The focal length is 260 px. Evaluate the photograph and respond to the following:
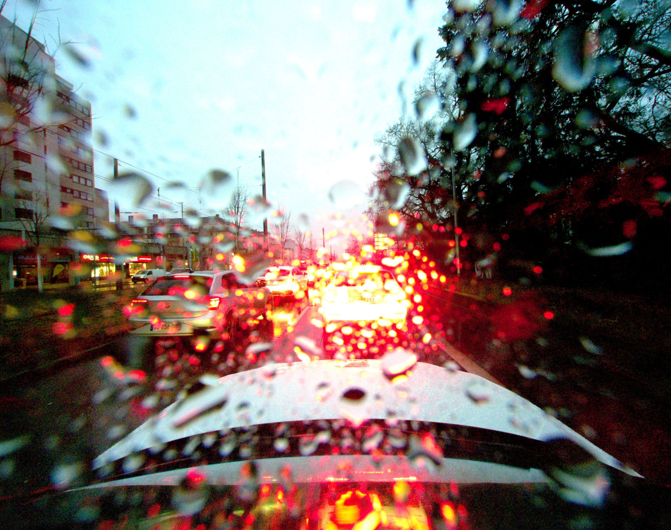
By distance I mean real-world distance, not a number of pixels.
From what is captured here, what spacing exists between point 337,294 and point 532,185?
6.17 metres

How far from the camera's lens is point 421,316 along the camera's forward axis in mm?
4779

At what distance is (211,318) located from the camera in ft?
15.1

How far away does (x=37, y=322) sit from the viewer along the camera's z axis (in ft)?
23.8

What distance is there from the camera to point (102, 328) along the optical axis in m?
6.04

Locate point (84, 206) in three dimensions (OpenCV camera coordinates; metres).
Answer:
(-47.74, -11.11, 50.97)

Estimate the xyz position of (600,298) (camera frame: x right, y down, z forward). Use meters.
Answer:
(4.79, 0.60, 4.53)

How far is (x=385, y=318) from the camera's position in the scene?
16.6 feet

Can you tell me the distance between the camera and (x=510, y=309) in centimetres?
709

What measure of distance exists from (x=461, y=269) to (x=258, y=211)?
11.7 metres

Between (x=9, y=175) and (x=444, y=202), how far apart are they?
49.3 ft

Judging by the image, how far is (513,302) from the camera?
23.0ft

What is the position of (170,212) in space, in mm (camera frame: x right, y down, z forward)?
(-12343, -3876, 19871)

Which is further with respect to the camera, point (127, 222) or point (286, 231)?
point (127, 222)

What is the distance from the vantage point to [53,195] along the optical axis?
4331 cm

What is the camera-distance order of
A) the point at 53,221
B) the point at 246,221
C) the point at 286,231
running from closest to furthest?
the point at 246,221 < the point at 286,231 < the point at 53,221

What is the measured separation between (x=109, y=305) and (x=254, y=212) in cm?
756

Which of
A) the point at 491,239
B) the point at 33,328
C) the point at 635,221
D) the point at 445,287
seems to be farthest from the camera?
the point at 445,287

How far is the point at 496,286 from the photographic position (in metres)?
7.80

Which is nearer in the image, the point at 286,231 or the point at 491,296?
the point at 491,296

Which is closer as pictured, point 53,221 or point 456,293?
point 456,293

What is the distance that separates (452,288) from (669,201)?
21.3ft

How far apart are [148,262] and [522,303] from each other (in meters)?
61.3
